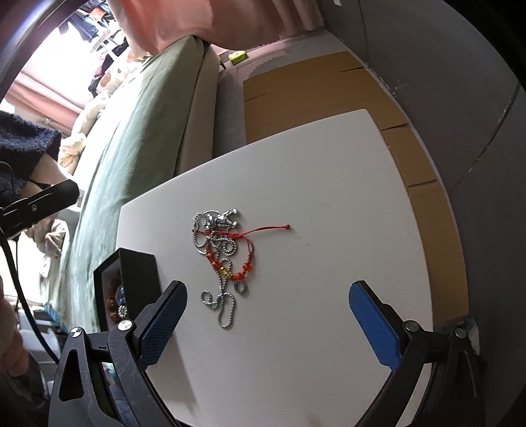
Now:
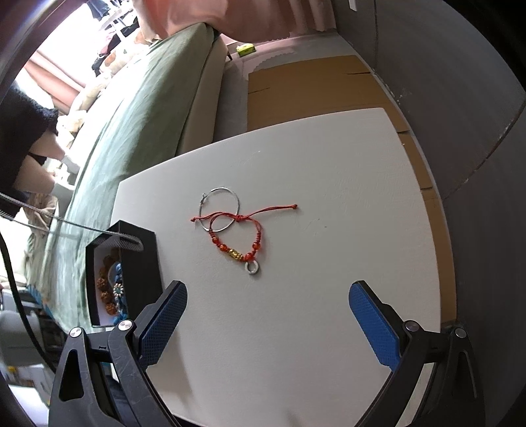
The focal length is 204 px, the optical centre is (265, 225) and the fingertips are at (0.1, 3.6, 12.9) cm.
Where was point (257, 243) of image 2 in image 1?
[248, 263]
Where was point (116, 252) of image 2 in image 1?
[120, 276]
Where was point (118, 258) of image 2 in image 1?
[121, 282]
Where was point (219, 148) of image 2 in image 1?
[212, 167]
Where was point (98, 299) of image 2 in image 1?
[108, 319]
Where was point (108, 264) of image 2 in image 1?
[115, 286]
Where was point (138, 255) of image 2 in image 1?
[139, 278]
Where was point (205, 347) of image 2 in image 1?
[205, 359]
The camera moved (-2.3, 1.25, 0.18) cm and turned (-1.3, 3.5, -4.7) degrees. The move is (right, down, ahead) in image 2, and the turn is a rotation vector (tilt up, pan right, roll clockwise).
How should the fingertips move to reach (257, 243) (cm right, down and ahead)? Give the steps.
Match in image 1: (248, 263)
Lens distortion: small
Corrected for the turn = (248, 263) rotated by (1.3, -3.5, 4.7) degrees = (233, 256)
Shift in x = 233 − 257 = -24 px
Pixels from centre = 233 − 265 = -32 px
Depth = (focal length × move right − pixels from centre × move ahead) / shift = (204 × (-2.3) − (-32) × 0.18) / (-24) = (-469.2 − (-5.76)) / (-24) = -463.44 / (-24) = 19.3 cm
Right of the camera = (x − centre x) × depth / focal length = (257 − 265) × 19.3 / 204 = -0.8 cm
Down from the camera = (y − centre y) × depth / focal length = (243 − 225) × 19.3 / 204 = 1.7 cm
Offset = (right, down, depth) − fingertips = (-0.8, 1.7, 19.3) − (0.1, 3.6, 12.9) = (-0.9, -1.9, 6.4) cm
If I closed now, would that point be between the fingertips? no
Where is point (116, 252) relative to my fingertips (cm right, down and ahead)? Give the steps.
Match in image 1: (120, 276)
Lens distortion: too large to triangulate
Depth ≈ 22.1 cm
Right of the camera ≈ -20.4 cm
Down from the camera ≈ 3.6 cm
Offset = (right, down, depth) − fingertips = (-20.4, 3.6, 22.1) − (0.1, 3.6, 12.9) = (-20.5, 0.0, 9.2) cm
If I closed now, would that point be between the fingertips? no
